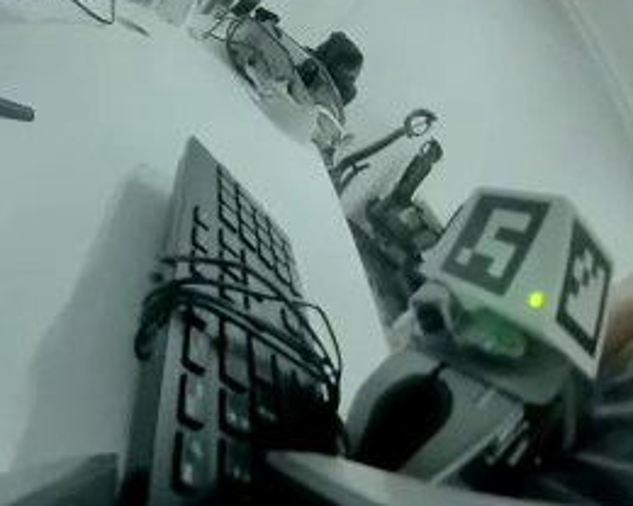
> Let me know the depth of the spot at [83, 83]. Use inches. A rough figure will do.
11 in
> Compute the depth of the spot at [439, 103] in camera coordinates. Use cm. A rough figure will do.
297 cm
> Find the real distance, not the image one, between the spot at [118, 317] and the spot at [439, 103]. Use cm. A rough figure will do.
326 cm
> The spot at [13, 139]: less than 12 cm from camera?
No
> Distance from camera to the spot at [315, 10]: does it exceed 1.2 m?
Yes
